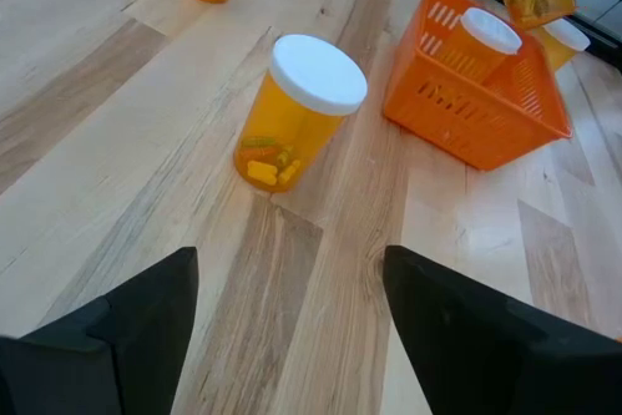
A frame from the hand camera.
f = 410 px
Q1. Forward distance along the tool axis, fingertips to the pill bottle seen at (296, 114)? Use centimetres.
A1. 7.6 cm ahead.

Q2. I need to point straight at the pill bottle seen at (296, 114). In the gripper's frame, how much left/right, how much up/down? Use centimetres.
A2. Move the gripper 0.5 cm right and 2.9 cm up.

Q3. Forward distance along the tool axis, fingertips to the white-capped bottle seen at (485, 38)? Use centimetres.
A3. 20.2 cm ahead.

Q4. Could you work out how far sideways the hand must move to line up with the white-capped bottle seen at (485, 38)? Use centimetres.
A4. Approximately 14.7 cm right.

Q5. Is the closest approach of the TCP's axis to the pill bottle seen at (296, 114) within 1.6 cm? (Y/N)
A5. N

